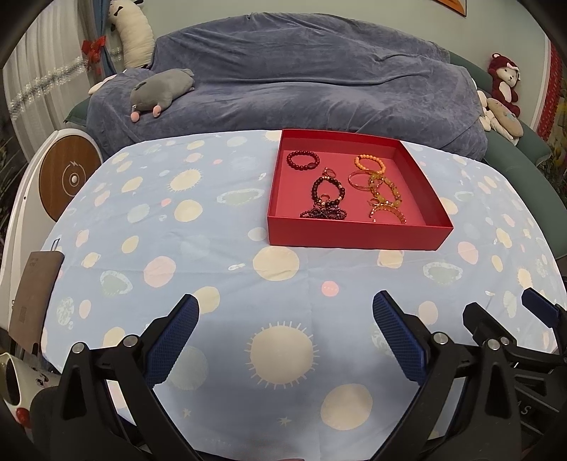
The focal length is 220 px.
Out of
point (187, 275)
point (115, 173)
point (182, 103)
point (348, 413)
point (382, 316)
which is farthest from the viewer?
point (182, 103)

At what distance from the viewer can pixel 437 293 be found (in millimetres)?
215

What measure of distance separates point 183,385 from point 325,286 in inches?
7.35

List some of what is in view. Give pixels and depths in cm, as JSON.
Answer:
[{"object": "pale blue planet-print cloth", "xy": [220, 248], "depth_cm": 26.5}, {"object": "shallow red cardboard tray", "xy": [358, 238], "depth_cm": 24.4}]

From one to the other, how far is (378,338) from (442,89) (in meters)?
1.422

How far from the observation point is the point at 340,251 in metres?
0.260

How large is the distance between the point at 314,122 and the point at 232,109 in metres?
0.349

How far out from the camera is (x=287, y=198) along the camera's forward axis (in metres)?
0.322

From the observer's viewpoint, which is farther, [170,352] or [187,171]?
[187,171]

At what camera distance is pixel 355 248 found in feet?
0.859

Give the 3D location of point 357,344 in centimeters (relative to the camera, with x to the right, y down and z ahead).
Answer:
(7.3, 11.3, 18.7)

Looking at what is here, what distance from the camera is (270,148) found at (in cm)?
42.6

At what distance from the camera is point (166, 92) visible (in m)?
0.788

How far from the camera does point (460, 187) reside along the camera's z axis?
14.09 inches

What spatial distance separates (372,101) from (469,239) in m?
0.852

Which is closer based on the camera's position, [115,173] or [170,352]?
[170,352]

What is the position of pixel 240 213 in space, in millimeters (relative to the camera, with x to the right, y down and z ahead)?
(-62, -24, 305)

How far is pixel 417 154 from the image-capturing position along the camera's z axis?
436 mm
